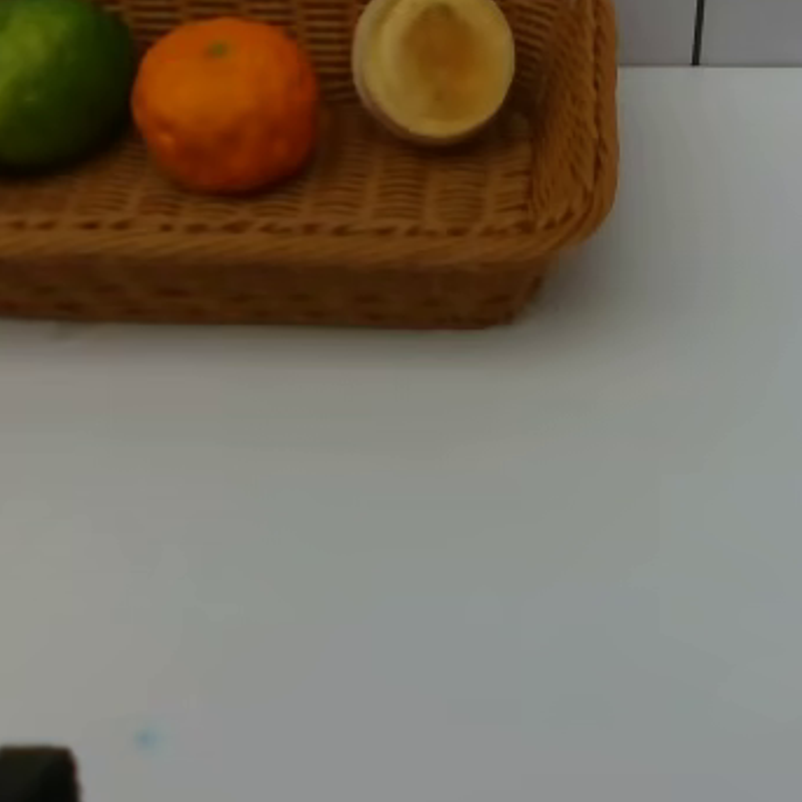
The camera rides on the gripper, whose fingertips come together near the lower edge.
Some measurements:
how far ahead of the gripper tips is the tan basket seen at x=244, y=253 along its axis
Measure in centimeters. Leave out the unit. 42.4
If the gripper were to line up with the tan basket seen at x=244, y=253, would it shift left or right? left
